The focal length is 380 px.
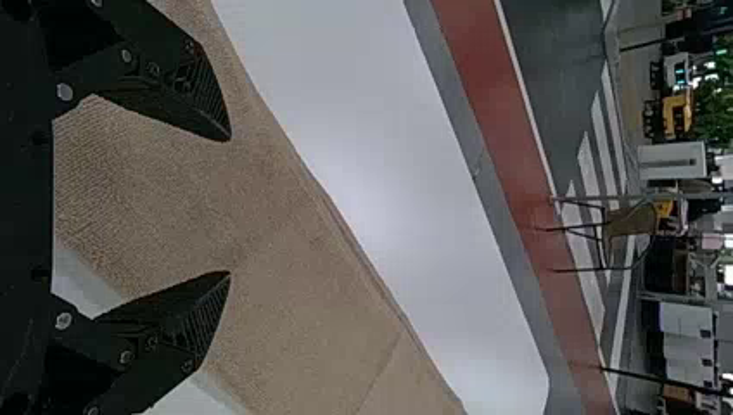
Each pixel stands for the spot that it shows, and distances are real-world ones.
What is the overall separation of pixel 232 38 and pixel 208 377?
0.26m

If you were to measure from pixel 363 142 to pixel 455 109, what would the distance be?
6.207 feet

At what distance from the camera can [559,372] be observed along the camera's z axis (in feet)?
11.50

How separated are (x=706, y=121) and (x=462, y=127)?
8.68 m

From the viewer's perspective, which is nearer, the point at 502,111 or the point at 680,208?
the point at 502,111

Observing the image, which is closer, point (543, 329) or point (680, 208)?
point (543, 329)

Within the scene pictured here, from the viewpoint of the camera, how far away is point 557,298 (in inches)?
137.70

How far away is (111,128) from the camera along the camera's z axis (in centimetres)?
22.9

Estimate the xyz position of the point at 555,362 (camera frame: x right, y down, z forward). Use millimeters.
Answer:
(1745, 1445, 3428)

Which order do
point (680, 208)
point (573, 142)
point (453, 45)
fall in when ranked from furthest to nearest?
point (680, 208) > point (573, 142) > point (453, 45)

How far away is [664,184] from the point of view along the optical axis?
266.90 inches

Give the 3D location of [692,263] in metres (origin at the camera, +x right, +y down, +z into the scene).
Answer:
(6.025, 1.070, 6.853)

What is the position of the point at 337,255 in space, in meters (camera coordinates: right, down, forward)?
(-0.028, 0.048, 0.364)

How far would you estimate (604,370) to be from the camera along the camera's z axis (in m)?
4.74

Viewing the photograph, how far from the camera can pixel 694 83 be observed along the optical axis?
807.3 centimetres

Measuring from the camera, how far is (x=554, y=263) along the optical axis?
3.44m

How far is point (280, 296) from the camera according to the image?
1.029 feet

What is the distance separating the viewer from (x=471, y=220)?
1.841ft

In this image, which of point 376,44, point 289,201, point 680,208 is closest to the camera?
point 289,201

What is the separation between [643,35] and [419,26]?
592.7 centimetres

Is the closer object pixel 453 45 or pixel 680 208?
pixel 453 45

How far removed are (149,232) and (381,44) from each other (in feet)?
1.02

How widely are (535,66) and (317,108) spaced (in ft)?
11.21
